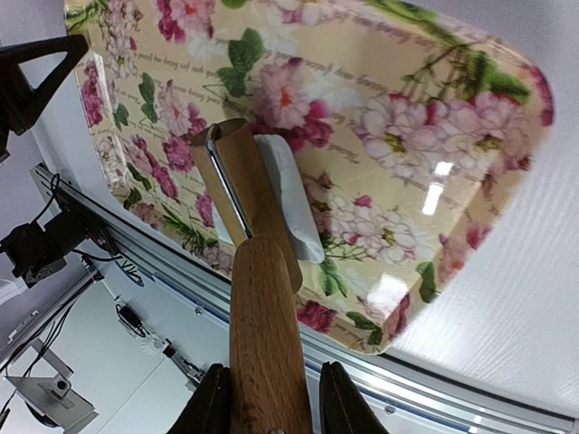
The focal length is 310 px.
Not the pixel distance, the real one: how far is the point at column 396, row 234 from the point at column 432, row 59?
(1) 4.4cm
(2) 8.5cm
(2) 8.5cm
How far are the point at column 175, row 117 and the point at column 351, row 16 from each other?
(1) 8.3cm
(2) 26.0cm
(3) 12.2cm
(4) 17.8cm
(3) 12.2cm
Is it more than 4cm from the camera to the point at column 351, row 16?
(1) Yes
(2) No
(1) Yes
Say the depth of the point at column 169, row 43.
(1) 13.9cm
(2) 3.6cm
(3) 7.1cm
(1) 13.9cm
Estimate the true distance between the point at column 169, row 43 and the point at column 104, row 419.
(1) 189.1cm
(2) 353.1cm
(1) 189.1cm
